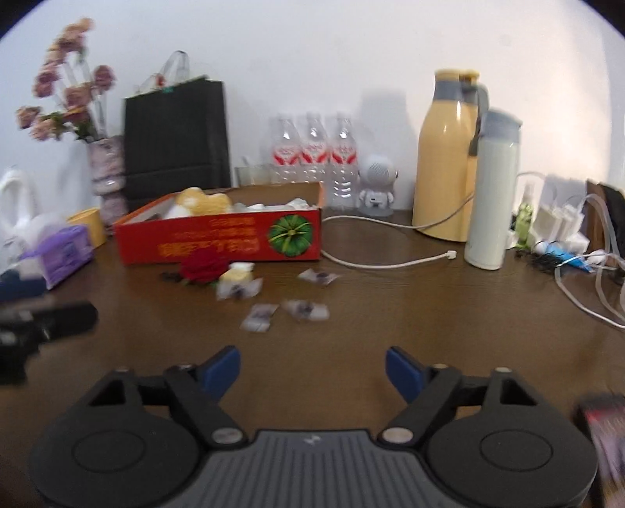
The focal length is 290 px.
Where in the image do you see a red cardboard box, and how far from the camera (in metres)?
(219,238), 0.382 metres

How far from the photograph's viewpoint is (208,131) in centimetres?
52.0

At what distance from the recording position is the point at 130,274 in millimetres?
379

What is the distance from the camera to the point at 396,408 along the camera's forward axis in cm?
18.9

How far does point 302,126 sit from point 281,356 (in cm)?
54.0

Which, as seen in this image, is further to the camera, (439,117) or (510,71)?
(510,71)

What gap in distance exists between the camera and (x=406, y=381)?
0.111 m

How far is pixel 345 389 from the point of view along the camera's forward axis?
0.207 metres

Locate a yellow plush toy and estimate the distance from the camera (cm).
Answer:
(203, 201), 44.5 cm

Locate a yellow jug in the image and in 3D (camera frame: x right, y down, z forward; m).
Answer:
(445, 164), at (0.223, -0.198, 0.428)

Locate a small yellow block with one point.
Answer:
[234, 275]

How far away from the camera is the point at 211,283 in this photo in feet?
1.150

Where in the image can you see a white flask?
(492, 187)

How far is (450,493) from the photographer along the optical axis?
3.8 cm

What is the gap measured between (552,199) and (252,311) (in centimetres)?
86.0

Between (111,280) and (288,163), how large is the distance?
1.402ft

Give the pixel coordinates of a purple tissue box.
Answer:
(66,254)

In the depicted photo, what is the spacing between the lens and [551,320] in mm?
264

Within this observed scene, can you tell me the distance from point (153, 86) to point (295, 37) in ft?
1.187

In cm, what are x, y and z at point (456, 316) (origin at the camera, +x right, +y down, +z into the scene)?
(15.2, 3.8, 28.3)

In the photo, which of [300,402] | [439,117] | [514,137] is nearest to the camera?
[300,402]

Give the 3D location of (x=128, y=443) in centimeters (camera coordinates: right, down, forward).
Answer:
(-4.0, 3.5, 4.6)

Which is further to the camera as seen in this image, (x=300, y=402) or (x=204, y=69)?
(x=204, y=69)
